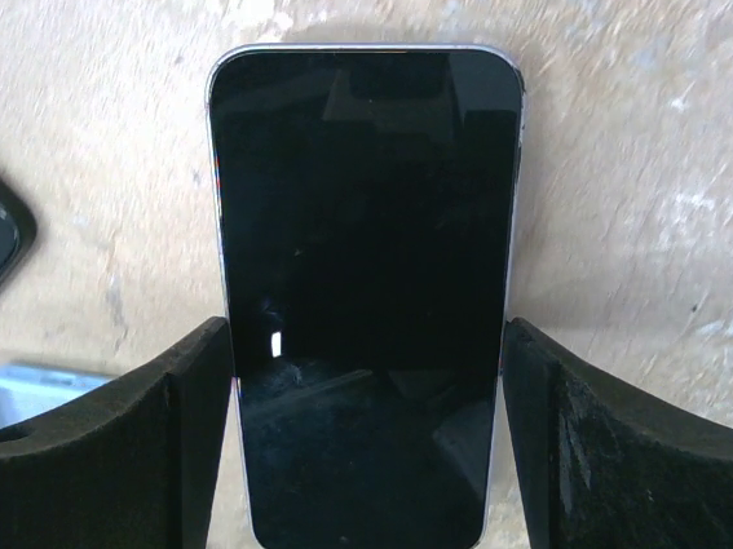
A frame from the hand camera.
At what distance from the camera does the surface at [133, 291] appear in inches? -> 7.2 in
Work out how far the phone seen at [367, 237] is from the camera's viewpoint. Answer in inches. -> 5.3 in
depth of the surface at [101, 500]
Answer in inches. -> 3.0 in
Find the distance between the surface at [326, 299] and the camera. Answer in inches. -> 5.5 in
